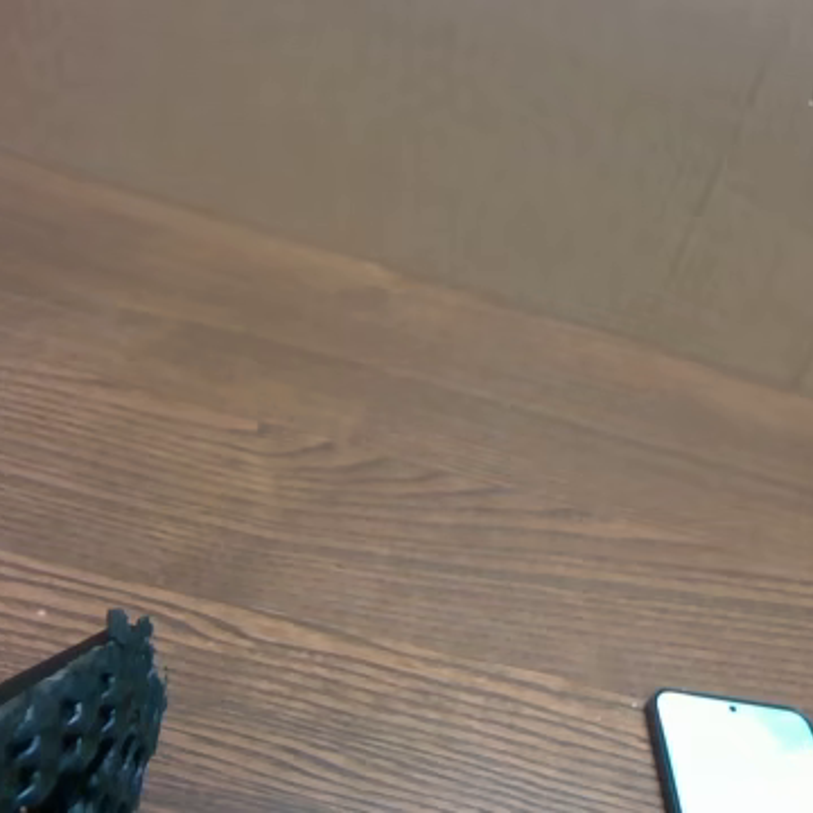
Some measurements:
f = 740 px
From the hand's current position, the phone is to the right.
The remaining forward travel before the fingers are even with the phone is 137 millimeters.
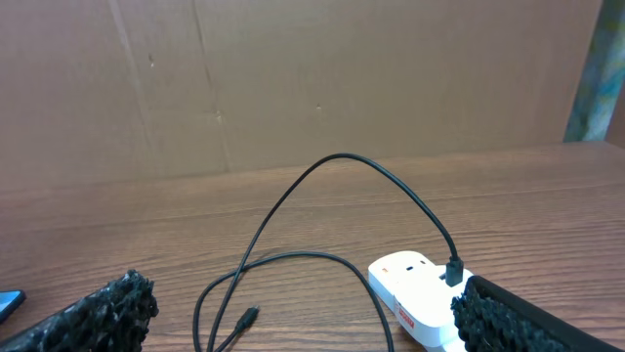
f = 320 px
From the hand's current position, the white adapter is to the right.
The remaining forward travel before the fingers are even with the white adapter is 126 millimeters.
